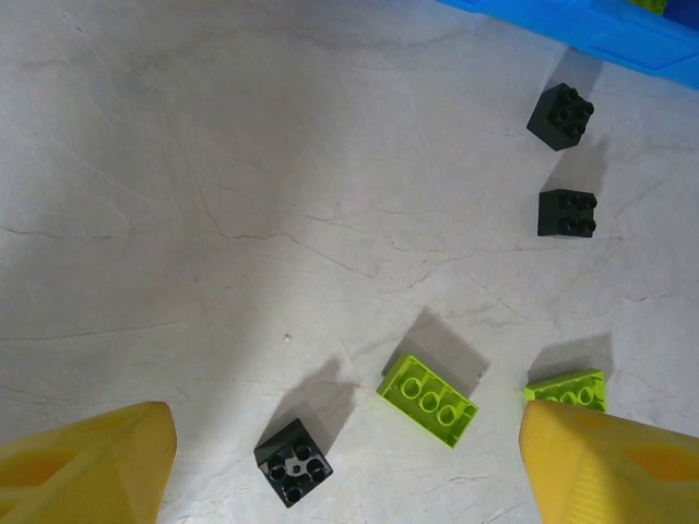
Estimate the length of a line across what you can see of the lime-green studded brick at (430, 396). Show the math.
Actual span ~ 3.1 cm
Endpoints: (413, 420), (443, 379)
Span in the image = sqrt((443 - 413)**2 + (420 - 379)**2) = 51 px
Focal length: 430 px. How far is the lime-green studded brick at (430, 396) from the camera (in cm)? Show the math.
Depth = focal length * actual span / span in the image = 430 * 3.1 / 51 = 26.1 cm
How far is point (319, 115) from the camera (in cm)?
25.5
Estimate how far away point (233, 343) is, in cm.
24.1
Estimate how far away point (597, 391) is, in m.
0.308
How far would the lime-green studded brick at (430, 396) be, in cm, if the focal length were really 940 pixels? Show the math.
Depth = focal length * actual span / span in the image = 940 * 3.1 / 51 = 57.1 cm
